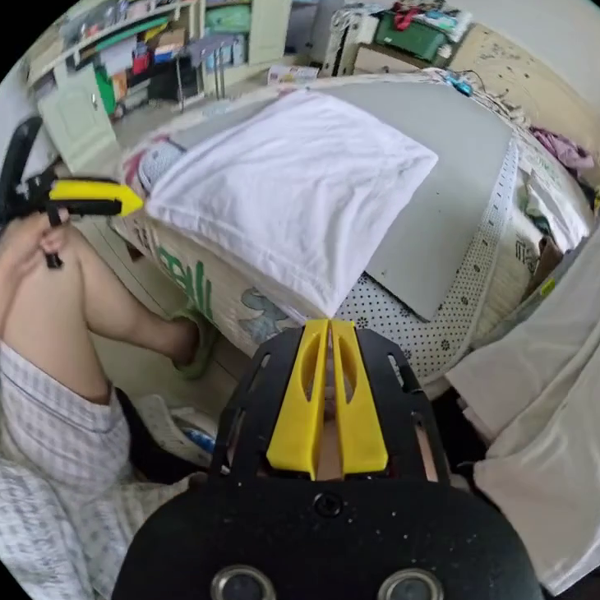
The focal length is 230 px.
1. Estimate how far from the lens the point at column 513, row 261 is.
286 millimeters
2. Tell me if the point at column 400, row 241 is farther away than the point at column 531, row 365.
yes
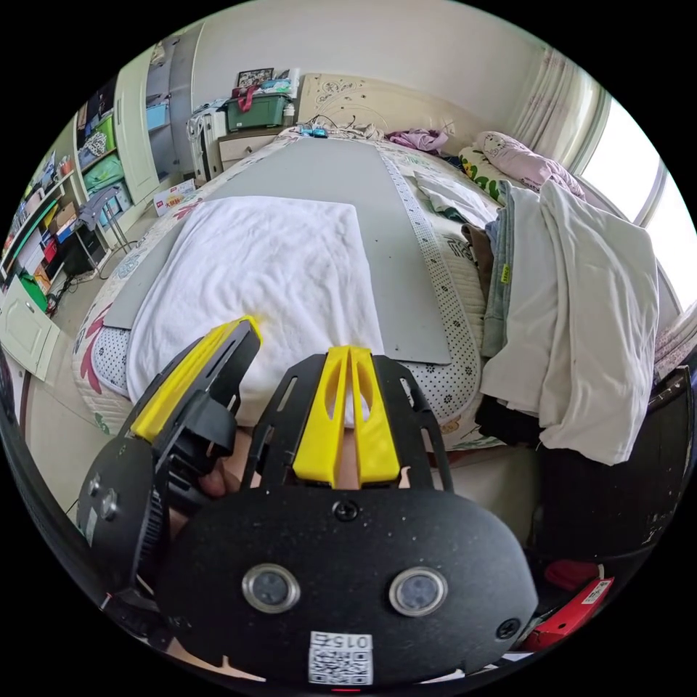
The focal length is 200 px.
3. Estimate how far from the lens the point at column 350, row 332 is.
197 millimeters
4. Tell me if the point at column 199, row 322 is farther away than the point at column 388, row 315.
no
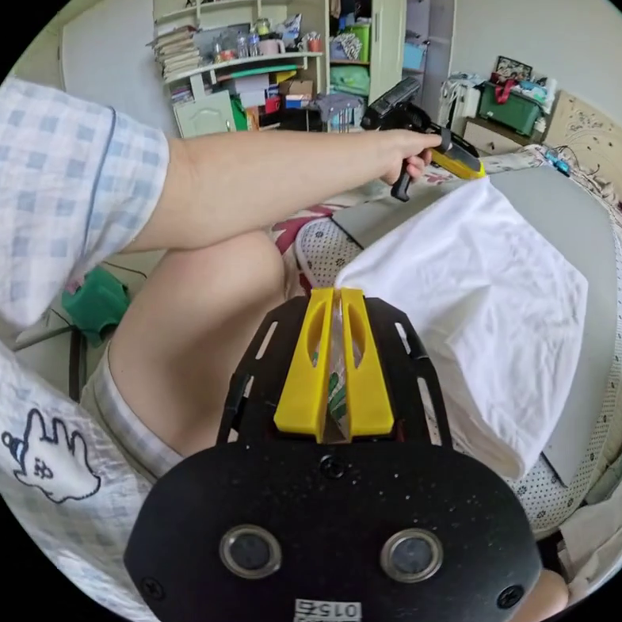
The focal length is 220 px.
5. Estimate how far from the lens the point at column 495, row 167 is.
504 millimeters
6. Tell me if the point at column 432, row 276 is farther away than the point at column 266, row 366.
yes
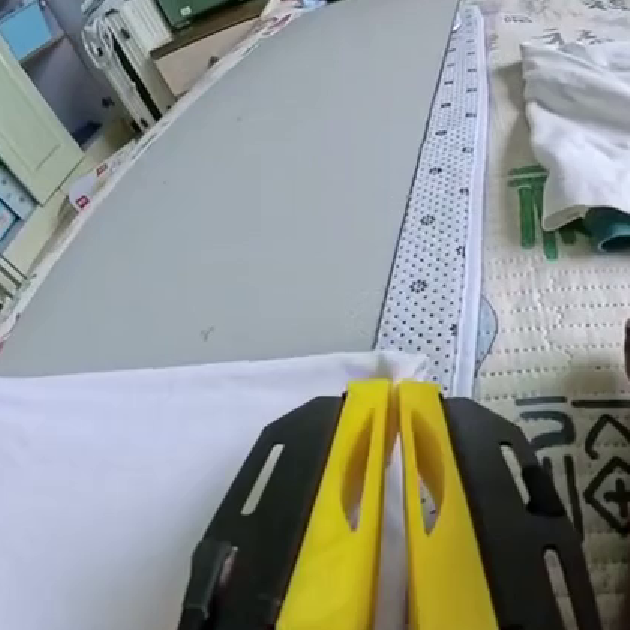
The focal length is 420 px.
7. Estimate how far from the lens the point at column 131, row 564 is.
205 millimeters
8. Tell me if the point at column 473, row 615 is farther away than the point at column 396, row 261.
no
